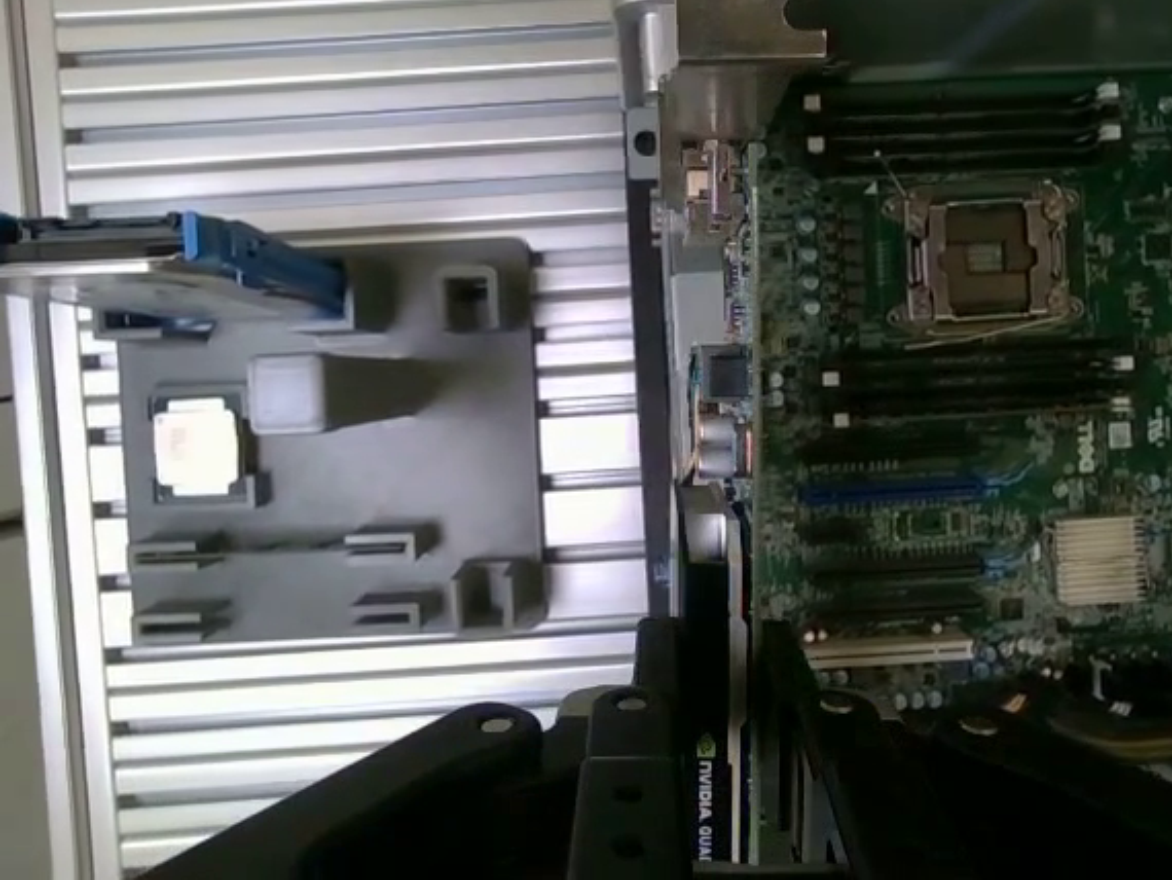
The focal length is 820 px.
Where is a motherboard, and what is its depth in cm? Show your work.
Pixel: (998, 282)
Endpoints: (991, 80), (1006, 674)
Apparent size = sqrt((1006 - 991)^2 + (674 - 80)^2) = 594 px
Real size ≈ 30.4 cm
Distance = focal length * real size / apparent size = 820 * 30.4 / 594 = 42.0 cm
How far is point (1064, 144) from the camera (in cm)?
40.9
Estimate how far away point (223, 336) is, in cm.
42.3
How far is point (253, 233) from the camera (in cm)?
30.7
